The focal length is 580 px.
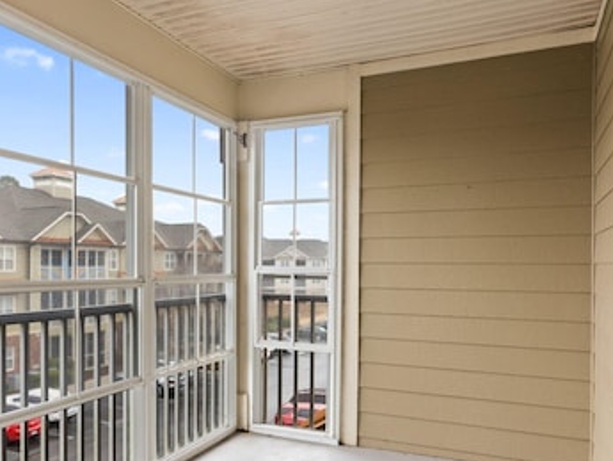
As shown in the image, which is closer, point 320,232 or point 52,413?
point 52,413

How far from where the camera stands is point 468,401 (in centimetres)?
404

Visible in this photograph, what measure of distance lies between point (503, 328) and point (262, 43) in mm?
2474

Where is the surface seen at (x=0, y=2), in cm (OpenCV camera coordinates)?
(-131, -97, 237)

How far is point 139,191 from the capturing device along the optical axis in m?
3.33

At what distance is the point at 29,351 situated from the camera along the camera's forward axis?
267 cm

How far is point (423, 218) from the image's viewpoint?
420 cm

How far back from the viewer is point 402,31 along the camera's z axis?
3.82m

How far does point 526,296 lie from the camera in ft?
13.0

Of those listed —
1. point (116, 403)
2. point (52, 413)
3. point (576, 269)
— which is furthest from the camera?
point (576, 269)

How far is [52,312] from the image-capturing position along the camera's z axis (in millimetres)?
2753

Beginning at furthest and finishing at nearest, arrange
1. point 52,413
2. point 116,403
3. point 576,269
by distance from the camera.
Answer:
point 576,269 → point 116,403 → point 52,413

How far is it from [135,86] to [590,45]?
9.18 ft

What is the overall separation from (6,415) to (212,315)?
2115 millimetres

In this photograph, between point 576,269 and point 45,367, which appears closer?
point 45,367

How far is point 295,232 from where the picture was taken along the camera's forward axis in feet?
14.7

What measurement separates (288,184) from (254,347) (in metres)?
1.32

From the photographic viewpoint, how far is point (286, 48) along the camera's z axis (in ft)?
13.3

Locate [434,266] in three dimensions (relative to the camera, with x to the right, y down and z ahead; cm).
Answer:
(86, 26, 416)

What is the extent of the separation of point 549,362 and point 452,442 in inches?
32.9

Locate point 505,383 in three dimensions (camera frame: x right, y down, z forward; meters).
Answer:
(1.29, 1.02, 3.98)

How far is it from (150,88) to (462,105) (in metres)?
2.09
